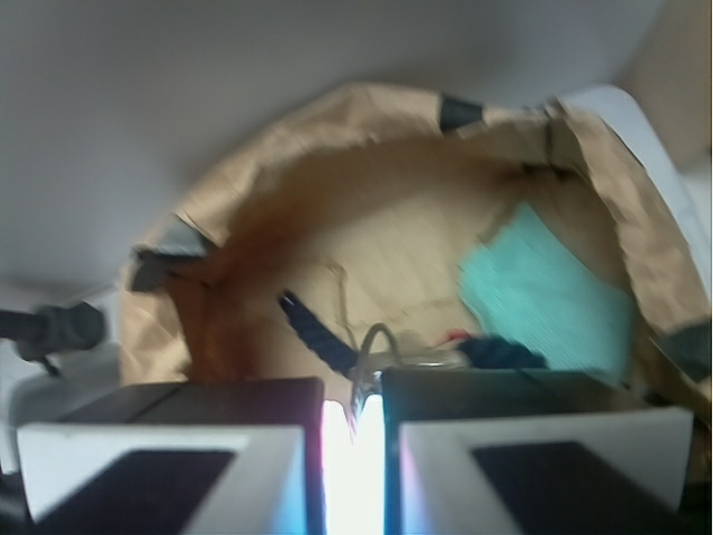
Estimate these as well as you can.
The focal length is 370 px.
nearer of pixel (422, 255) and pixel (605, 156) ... pixel (605, 156)
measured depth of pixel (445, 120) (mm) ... 150
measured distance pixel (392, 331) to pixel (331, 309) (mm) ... 42
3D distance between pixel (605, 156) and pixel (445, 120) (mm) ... 62
